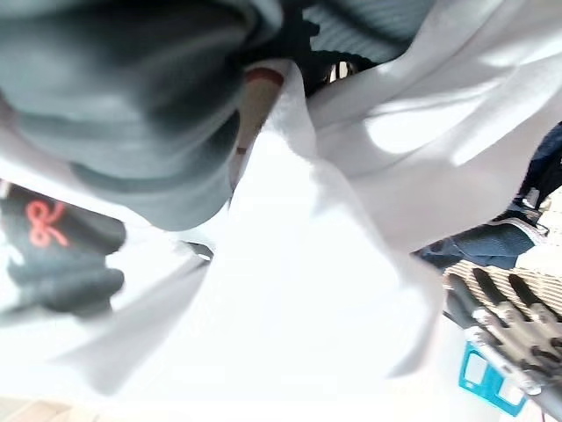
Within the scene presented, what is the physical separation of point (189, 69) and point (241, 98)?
0.77 inches

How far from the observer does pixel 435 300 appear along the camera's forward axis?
91 millimetres

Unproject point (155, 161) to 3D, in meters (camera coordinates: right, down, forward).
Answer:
(-0.029, -0.016, 0.072)

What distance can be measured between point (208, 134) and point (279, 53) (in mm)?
43

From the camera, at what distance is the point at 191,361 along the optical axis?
10.4 cm

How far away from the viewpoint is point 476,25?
0.101 meters

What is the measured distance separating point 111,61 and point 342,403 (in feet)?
0.409

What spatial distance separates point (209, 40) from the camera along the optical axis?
64mm

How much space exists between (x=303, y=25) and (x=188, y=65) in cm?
5.2

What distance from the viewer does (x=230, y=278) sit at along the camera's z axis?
0.312ft

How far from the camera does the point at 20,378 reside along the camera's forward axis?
0.116 metres

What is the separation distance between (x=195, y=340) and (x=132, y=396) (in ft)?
0.122

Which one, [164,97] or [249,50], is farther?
[249,50]

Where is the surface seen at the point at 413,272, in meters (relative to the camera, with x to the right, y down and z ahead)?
(0.046, 0.016, 0.089)

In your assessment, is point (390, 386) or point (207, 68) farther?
point (390, 386)

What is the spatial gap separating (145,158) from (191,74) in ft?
0.076

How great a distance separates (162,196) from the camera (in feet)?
0.272

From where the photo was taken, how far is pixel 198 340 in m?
0.102

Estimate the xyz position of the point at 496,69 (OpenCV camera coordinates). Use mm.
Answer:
(88, -60, 107)

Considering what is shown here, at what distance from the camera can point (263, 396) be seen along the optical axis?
105 mm

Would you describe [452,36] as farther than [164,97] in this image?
Yes
